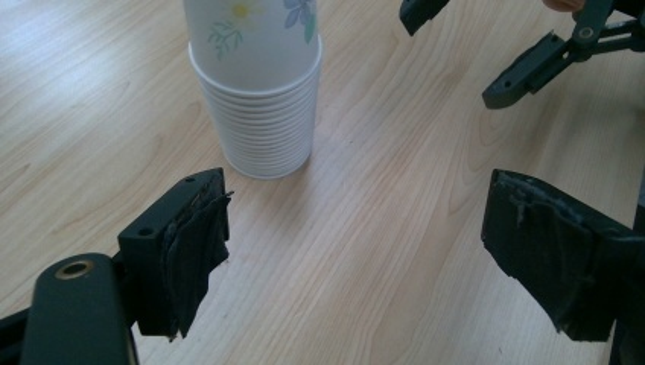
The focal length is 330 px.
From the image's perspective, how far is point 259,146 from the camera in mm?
211

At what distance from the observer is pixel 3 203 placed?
0.748 feet

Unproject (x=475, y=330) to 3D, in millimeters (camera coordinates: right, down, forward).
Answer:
(99, 96, 213)

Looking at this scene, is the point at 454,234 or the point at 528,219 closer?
the point at 528,219

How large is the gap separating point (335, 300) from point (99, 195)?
183 millimetres

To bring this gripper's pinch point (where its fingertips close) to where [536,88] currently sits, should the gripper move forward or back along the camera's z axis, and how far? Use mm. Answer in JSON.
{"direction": "forward", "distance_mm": 49}

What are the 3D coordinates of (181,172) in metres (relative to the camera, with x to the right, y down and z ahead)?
(-0.106, -0.008, 0.248)

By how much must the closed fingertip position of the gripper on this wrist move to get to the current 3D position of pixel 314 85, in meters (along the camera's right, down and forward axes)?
(-0.014, -0.064, 0.078)

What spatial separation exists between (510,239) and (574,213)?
0.062 ft

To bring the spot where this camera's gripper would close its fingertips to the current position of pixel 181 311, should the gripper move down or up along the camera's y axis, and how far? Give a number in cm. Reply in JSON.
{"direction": "down", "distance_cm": 2.0}

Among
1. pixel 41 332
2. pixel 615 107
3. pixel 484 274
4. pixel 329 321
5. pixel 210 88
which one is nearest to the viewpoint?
pixel 41 332

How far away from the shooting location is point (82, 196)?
0.768ft

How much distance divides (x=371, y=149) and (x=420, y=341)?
14.4cm

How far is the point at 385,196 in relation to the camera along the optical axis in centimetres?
25.2

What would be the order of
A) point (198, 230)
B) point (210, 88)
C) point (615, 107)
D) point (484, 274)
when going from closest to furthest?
point (198, 230) < point (210, 88) < point (484, 274) < point (615, 107)

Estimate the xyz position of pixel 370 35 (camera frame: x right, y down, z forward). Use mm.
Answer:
(48, -148, 332)

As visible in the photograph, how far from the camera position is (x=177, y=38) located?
311 mm

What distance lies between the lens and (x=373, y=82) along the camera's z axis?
0.304 m

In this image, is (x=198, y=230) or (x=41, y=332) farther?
(x=198, y=230)

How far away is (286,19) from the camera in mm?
142

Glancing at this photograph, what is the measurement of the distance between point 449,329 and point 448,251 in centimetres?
5.2

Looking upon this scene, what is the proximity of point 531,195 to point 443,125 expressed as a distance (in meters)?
0.221

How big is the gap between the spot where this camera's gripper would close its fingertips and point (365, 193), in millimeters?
141

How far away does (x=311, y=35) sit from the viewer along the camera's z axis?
6.39 inches

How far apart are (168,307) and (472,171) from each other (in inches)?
10.07

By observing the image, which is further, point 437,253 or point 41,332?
point 437,253

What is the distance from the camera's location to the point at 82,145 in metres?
0.253
